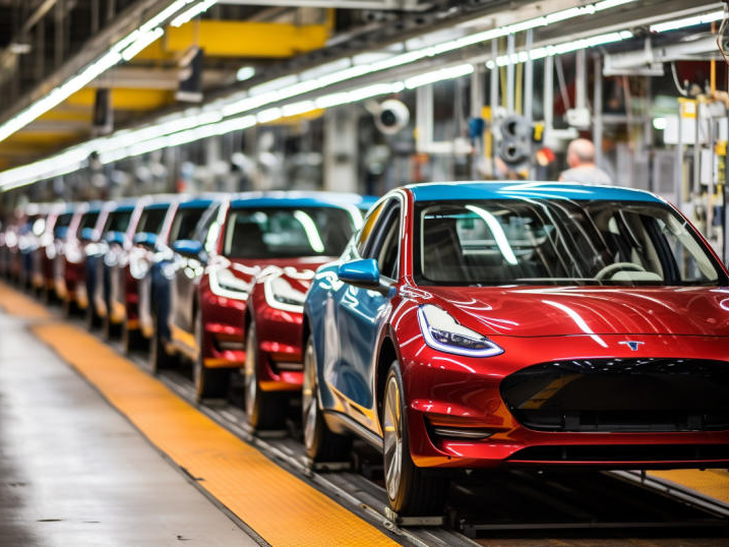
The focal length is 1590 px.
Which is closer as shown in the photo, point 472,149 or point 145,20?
point 145,20

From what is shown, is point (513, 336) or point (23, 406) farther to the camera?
point (23, 406)

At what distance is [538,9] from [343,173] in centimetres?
1886

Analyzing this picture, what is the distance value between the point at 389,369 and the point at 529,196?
1419 mm

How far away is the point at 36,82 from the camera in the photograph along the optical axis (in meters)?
25.2

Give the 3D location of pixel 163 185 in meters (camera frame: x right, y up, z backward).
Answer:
(-5.22, 2.28, -41.18)

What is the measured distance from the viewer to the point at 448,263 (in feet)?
26.5

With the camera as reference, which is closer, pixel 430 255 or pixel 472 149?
pixel 430 255

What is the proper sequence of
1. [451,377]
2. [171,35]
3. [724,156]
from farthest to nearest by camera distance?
1. [171,35]
2. [724,156]
3. [451,377]

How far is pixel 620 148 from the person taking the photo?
17973 mm

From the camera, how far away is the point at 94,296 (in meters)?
21.8

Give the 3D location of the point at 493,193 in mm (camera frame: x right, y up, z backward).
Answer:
(689, 426, -8485)

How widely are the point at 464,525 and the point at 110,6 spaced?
11.0 meters

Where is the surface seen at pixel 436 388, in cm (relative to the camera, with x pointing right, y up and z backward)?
(32, -51, -699)

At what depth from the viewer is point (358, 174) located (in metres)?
32.0

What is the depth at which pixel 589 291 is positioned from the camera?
7.56 metres

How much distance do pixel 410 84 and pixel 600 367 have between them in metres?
10.8

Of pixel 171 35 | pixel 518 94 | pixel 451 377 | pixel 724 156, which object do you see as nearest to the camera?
pixel 451 377

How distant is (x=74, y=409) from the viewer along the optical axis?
42.2 ft

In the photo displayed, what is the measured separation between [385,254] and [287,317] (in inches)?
97.0

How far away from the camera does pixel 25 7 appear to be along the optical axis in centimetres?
2569

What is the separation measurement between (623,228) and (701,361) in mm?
1503

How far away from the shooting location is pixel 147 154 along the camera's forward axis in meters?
43.2
